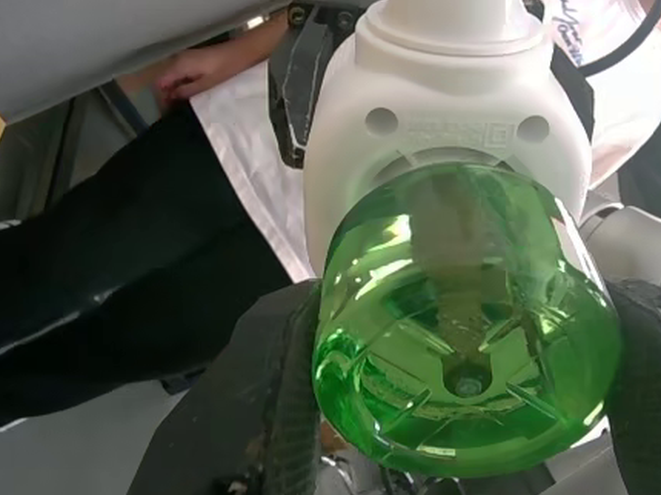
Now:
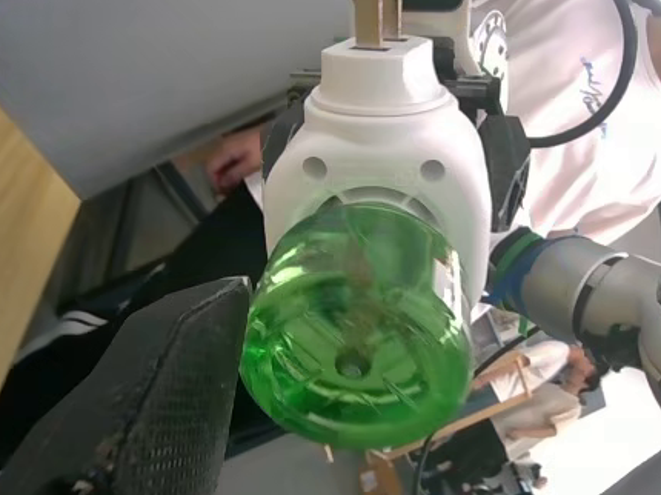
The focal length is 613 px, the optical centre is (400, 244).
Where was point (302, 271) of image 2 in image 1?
moved
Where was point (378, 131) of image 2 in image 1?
moved
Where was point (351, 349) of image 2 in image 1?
moved
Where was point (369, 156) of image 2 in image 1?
moved
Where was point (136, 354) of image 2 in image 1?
on the gripper
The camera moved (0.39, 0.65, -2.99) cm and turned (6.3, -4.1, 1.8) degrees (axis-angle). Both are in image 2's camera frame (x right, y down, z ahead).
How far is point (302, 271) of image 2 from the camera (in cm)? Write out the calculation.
Same point in image 1: it moved, so can't triangulate
Depth: about 10.1 cm
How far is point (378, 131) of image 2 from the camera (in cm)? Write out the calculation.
Same point in image 1: it moved, so can't triangulate
Depth: about 12.8 cm
